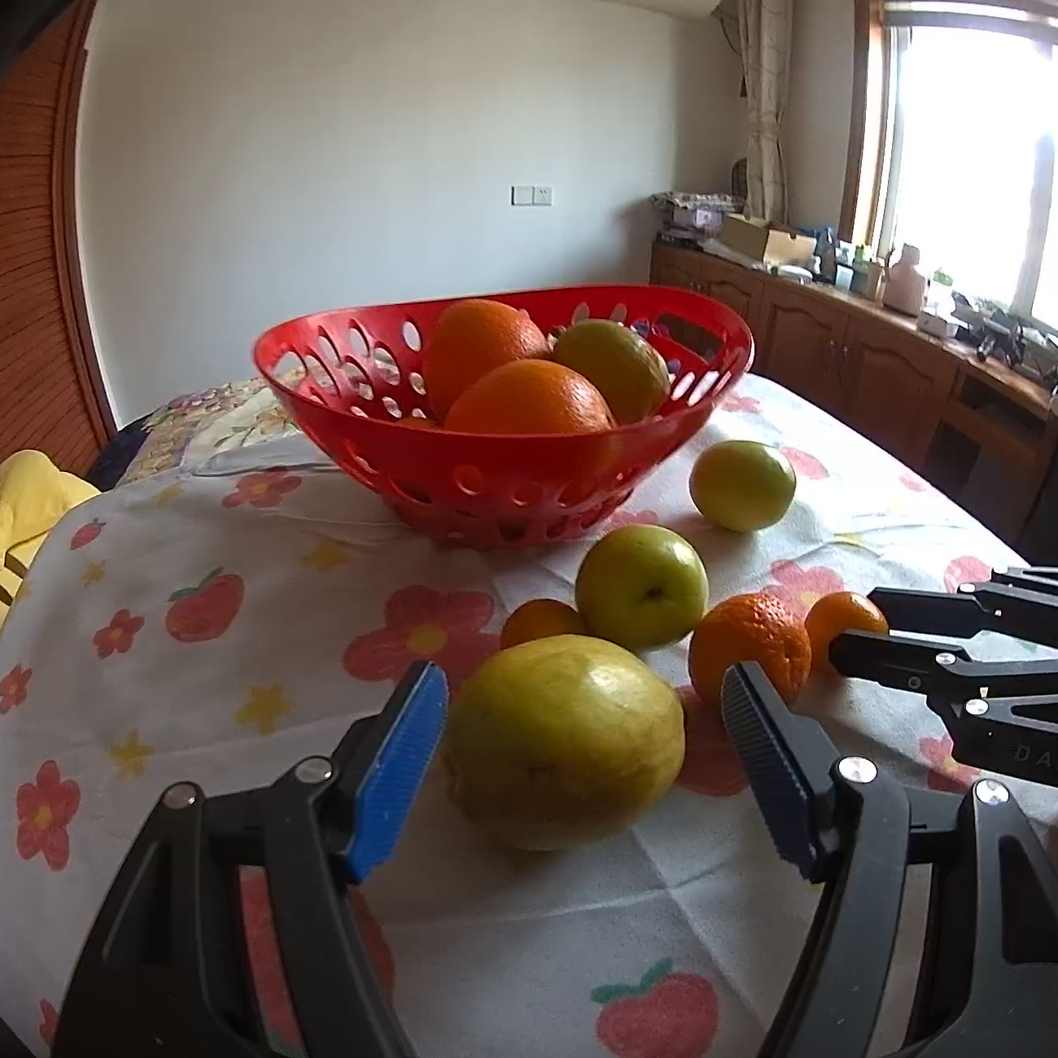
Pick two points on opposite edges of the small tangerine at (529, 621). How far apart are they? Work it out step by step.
Actual size ≈ 2.8 cm
Edges: (502, 627), (578, 613)
Size in pixels = √((578 - 502)² + (627 - 613)²) = 77 px
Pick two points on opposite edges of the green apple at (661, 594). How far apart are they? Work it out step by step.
Actual size ≈ 4.6 cm
Edges: (582, 562), (704, 612)
Size in pixels = √((704 - 582)² + (612 - 562)²) = 132 px
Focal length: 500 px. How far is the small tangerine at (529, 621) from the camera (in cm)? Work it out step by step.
Distance from the camera = focal length × actual size / size in pixels = 500 × 2.8 / 77 = 18.2 cm
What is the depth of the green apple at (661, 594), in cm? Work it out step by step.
Distance from the camera = focal length × actual size / size in pixels = 500 × 4.6 / 132 = 17.4 cm
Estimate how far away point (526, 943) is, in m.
0.11
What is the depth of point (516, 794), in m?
0.10
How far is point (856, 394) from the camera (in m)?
1.28
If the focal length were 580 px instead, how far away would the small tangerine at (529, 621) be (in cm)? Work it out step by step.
Distance from the camera = focal length × actual size / size in pixels = 580 × 2.8 / 77 = 21.1 cm
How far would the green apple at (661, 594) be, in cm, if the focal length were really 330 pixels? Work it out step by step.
Distance from the camera = focal length × actual size / size in pixels = 330 × 4.6 / 132 = 11.5 cm
